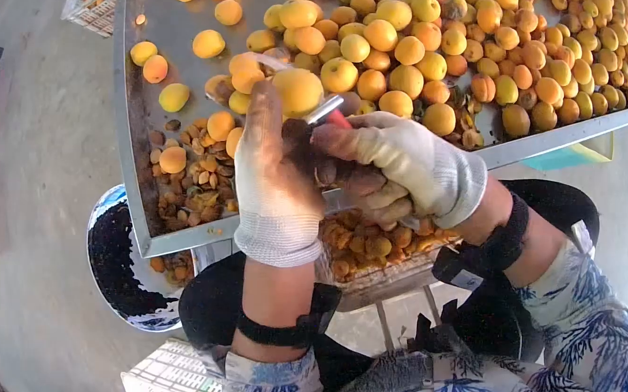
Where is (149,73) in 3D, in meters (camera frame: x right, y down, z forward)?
(-0.259, -0.196, 0.374)

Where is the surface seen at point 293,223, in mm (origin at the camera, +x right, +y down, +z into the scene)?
(-15, 20, 211)

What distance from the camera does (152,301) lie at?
24.01 inches

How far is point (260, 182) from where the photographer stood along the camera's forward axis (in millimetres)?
193

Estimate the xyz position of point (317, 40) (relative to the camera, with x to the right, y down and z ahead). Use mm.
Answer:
(6, -191, 318)

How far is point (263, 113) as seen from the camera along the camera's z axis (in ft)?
0.636

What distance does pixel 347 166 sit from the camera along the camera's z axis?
0.731ft

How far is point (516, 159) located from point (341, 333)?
698mm

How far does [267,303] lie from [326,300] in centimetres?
8.7

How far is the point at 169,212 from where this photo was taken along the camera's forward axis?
38.0 centimetres

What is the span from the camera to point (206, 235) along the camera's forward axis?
332 mm

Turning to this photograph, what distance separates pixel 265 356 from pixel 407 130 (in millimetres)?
230

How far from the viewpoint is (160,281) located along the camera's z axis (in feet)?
2.170

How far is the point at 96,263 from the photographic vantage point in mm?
509

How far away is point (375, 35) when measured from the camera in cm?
29.9

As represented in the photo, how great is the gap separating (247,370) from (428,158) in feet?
0.811
